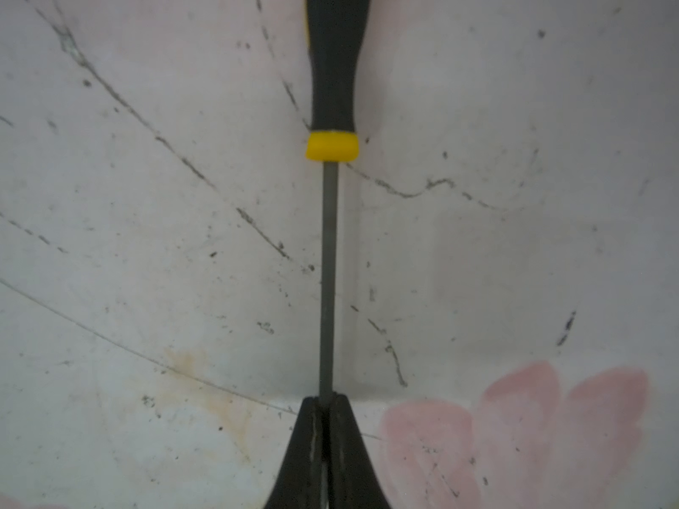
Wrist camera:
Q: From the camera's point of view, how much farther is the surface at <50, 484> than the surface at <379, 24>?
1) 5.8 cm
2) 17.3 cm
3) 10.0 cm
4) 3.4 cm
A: 4
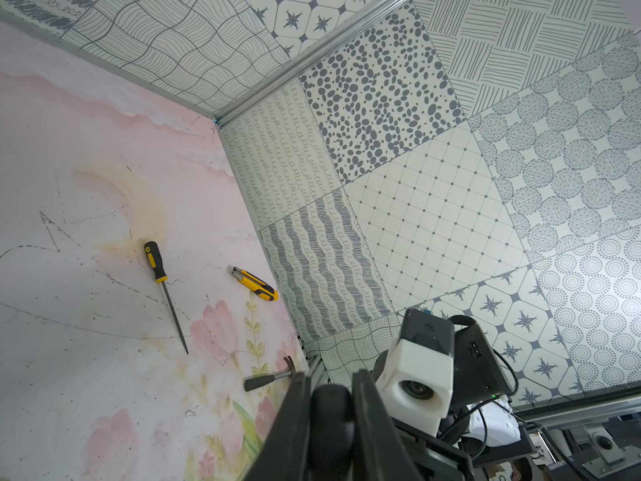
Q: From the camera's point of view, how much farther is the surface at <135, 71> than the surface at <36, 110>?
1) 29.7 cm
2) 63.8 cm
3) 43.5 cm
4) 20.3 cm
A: 4
